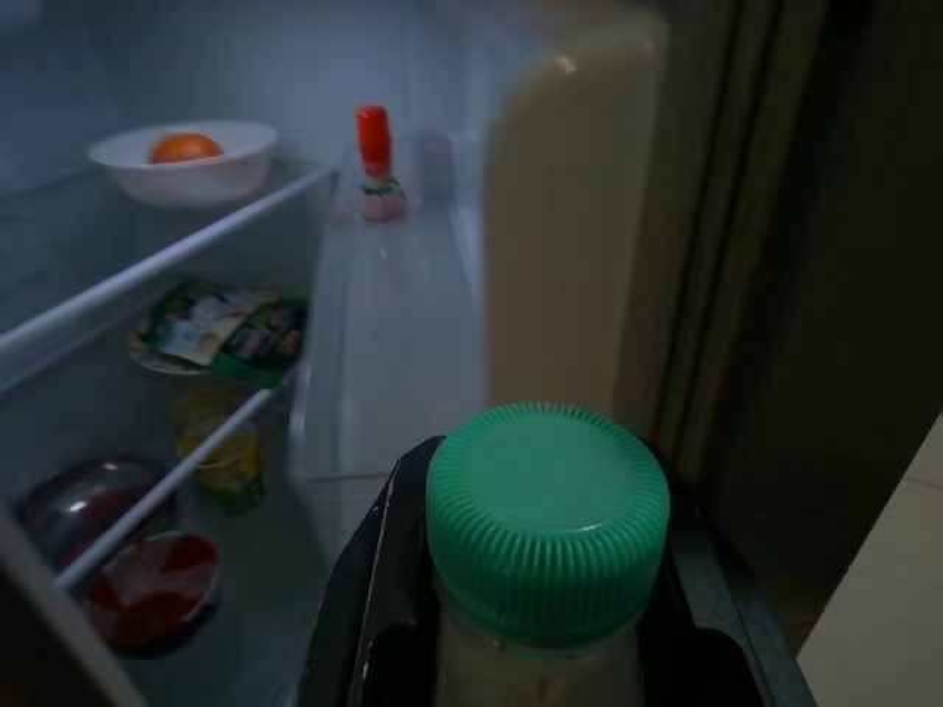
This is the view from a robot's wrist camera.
### With the gripper opened to 6 centimeters, will the green ribbed cap at pixel (x=548, y=497) fit between the fingers?
yes

### Checking: how far is the green ribbed cap at pixel (x=548, y=497) from my camera right now?
6.6 centimeters

